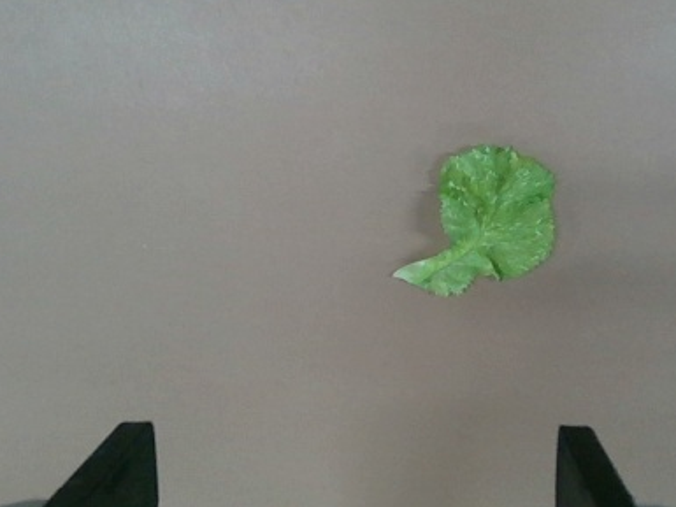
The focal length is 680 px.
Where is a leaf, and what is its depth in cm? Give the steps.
Position in the image: (496, 192)
Endpoints: (458, 294), (521, 155)
Size in the image = sqrt((521 - 458)^2 + (294 - 155)^2) = 153 px
True size: about 14.4 cm
Distance from the camera = focal length * true size / size in the image = 680 * 14.4 / 153 = 64.0 cm
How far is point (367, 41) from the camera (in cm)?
61.5
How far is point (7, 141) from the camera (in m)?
0.620
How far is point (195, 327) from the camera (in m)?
0.655
